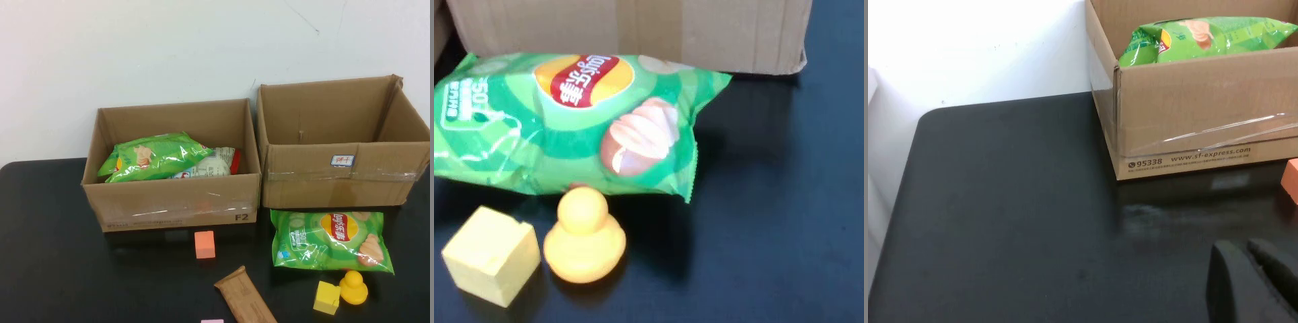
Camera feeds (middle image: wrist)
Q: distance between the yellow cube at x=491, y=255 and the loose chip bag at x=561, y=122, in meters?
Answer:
0.088 meters
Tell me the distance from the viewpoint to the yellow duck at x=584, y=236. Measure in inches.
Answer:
14.2 inches
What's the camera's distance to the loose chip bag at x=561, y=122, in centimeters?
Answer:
38.3 centimeters
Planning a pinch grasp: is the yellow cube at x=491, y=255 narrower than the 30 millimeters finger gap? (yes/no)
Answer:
no
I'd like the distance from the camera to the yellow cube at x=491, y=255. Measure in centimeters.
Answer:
34.1 centimeters
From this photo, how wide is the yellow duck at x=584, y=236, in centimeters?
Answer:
4.4 centimeters
